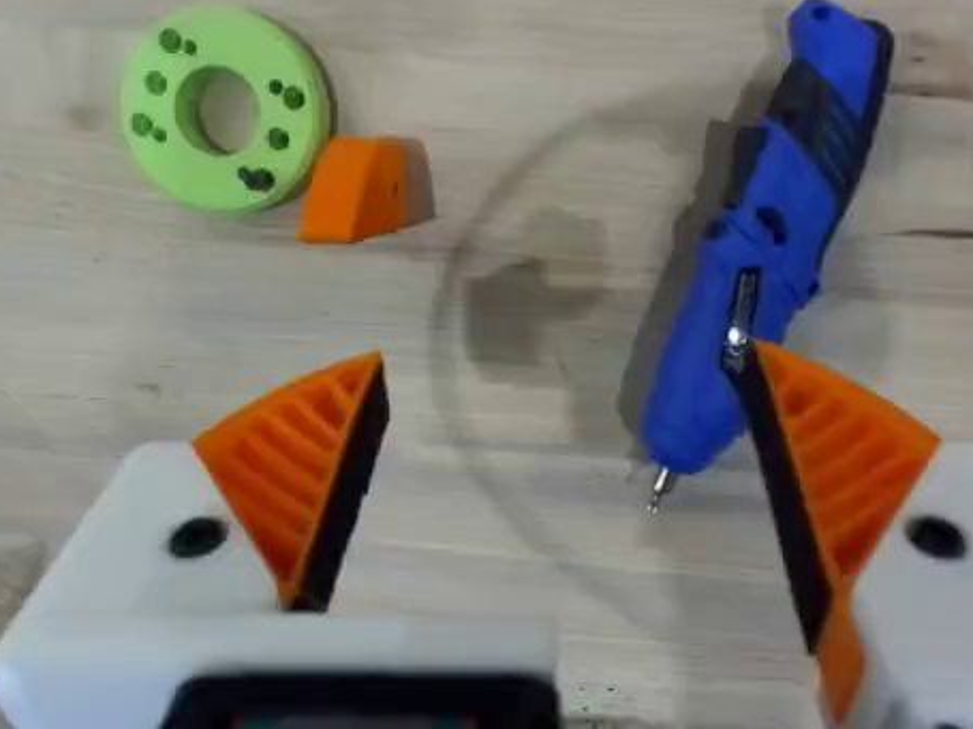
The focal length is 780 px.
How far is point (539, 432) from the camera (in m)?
0.384
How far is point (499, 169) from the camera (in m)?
0.362
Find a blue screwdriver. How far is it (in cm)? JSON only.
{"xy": [798, 163], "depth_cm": 31.8}
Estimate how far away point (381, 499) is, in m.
0.394
